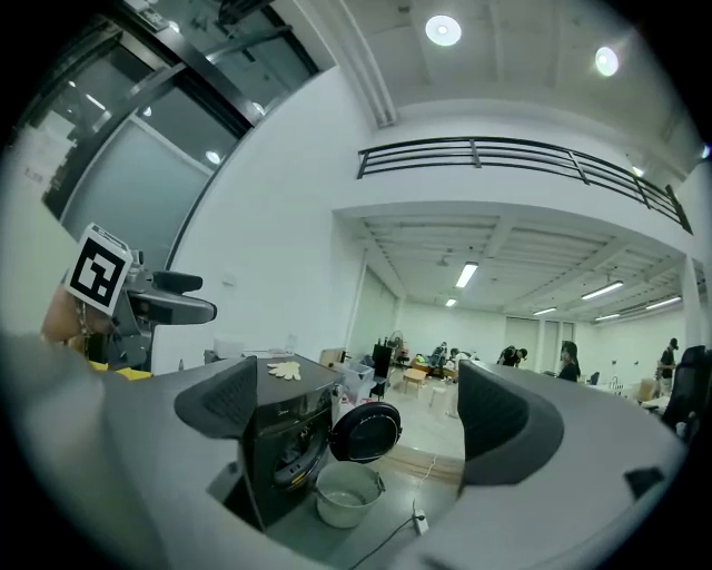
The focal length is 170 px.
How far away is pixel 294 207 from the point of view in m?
1.440

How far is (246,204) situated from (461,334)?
266.00 inches

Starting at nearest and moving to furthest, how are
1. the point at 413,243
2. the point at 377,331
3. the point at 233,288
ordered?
1. the point at 233,288
2. the point at 413,243
3. the point at 377,331

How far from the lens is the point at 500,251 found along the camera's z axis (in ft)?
7.096

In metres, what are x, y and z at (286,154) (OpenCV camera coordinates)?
(-0.617, -1.143, 1.229)

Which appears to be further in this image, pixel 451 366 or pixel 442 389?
pixel 451 366

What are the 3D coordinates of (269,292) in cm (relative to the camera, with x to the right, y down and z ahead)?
(-72.4, 9.1, 132.8)

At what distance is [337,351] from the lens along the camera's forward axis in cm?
237.5

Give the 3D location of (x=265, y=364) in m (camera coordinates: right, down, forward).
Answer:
(-0.461, 0.426, 0.748)

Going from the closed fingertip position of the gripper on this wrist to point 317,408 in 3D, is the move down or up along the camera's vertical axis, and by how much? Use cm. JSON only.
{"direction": "down", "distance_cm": 53.1}

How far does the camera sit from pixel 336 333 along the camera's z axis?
7.822 feet

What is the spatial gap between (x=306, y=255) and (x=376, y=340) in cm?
380.5

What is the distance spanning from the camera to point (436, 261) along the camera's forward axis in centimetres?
316.6

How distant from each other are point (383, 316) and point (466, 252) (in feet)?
10.403

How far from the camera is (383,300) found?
4.854 meters

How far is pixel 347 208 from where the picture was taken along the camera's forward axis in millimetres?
1879

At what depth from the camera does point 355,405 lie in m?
1.831

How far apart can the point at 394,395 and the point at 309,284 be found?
3293 mm

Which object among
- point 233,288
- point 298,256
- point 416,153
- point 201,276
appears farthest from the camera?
point 416,153

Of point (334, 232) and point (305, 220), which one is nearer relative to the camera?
point (305, 220)

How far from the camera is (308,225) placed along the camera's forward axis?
1644 millimetres

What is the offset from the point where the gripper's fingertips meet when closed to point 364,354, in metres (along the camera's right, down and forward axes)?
(0.233, 1.755, 3.831)

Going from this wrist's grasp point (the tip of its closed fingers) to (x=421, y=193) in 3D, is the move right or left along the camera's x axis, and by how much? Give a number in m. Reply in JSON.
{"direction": "right", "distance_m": 0.665}

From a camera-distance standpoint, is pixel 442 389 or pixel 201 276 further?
pixel 442 389

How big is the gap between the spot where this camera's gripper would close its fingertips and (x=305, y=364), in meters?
0.979

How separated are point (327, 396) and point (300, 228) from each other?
1421 millimetres

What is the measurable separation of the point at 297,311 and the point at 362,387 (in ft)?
4.352
